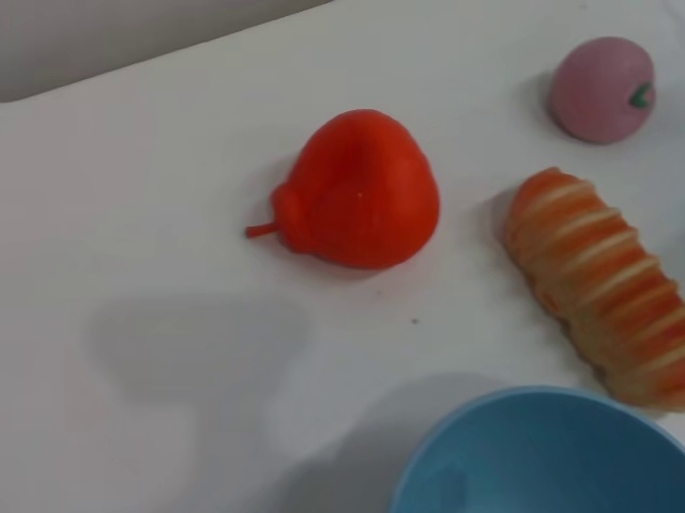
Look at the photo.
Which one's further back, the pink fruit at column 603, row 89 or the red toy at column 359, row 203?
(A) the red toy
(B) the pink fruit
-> (B) the pink fruit
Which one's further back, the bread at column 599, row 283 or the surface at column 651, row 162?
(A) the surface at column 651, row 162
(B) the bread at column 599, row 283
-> (A) the surface at column 651, row 162
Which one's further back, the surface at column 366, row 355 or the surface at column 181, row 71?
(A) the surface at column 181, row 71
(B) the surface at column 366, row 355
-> (A) the surface at column 181, row 71
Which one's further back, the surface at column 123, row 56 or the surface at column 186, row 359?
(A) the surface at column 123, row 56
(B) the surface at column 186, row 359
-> (A) the surface at column 123, row 56
